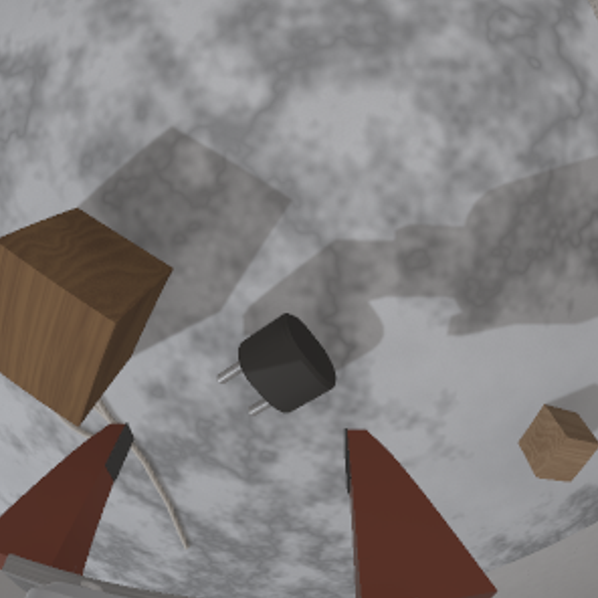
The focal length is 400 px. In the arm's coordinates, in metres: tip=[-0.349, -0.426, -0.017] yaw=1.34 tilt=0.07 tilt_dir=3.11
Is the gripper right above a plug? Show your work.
Plug: pixel (283, 366)
Going straight down, the gripper lands at: (251, 366)
Gap right in the picture ≈ 0.017 m
Gap up in the picture ≈ 0.016 m
Picture right, in the arm's axes = (cos(yaw), sin(yaw)) = (cos(1.34), sin(1.34)) = (0.229, 0.973)
Picture up, in the arm's axes = (-sin(yaw), cos(yaw)) = (-0.973, 0.229)
Move = gap right × picture right + gap up × picture up = 0.017 × (0.229, 0.973) + 0.016 × (-0.973, 0.229) = (-0.012, 0.020) m
New position = tip + move = (-0.349, -0.426) + (-0.012, 0.020) = (-0.361, -0.406) m
Distance to move = √((-0.012)² + 0.020²) = 0.023 m
Lined up (within 0.02 m)? 0.023 ≥ 0.02, so no
